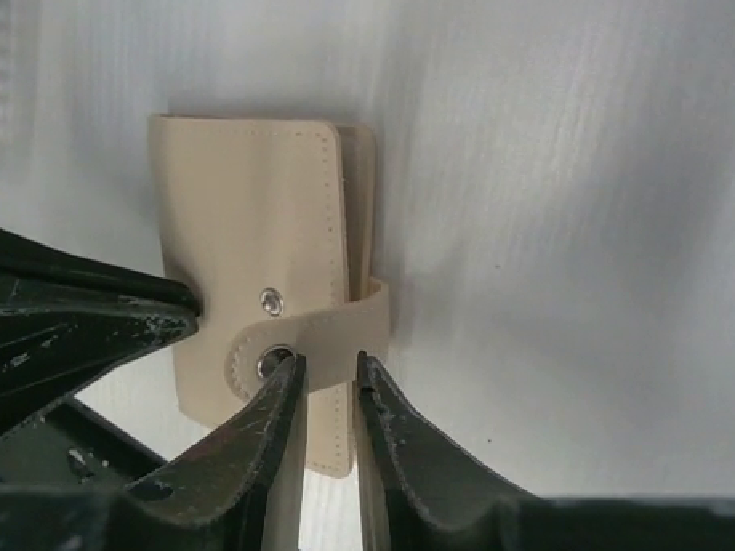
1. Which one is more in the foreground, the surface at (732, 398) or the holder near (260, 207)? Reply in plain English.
Looking at the surface at (732, 398) and the holder near (260, 207), what sits nearer the lens is the surface at (732, 398).
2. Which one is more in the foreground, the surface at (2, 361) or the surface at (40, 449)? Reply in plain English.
Looking at the surface at (2, 361) and the surface at (40, 449), what sits nearer the lens is the surface at (2, 361).
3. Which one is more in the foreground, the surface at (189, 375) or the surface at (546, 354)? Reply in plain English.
Looking at the surface at (189, 375) and the surface at (546, 354), what sits nearer the lens is the surface at (546, 354).
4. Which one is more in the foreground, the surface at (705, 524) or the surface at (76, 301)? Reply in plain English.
Looking at the surface at (705, 524) and the surface at (76, 301), what sits nearer the lens is the surface at (705, 524).
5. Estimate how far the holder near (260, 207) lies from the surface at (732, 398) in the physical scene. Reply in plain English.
Between the surface at (732, 398) and the holder near (260, 207), the distance is 0.124 metres.
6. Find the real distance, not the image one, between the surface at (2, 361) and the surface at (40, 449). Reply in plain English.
distance from the surface at (2, 361) to the surface at (40, 449) is roughly 0.160 metres
